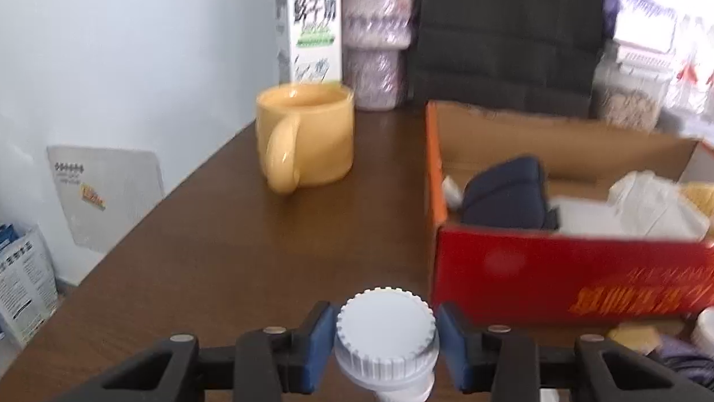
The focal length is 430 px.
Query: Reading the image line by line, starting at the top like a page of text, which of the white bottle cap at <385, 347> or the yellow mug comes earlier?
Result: The yellow mug
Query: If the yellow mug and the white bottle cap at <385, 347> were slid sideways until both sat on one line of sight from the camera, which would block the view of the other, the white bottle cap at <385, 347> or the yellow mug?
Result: The white bottle cap
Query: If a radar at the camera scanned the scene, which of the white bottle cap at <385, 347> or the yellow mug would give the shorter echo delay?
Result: The white bottle cap
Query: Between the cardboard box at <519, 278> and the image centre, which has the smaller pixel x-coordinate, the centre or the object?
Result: The centre
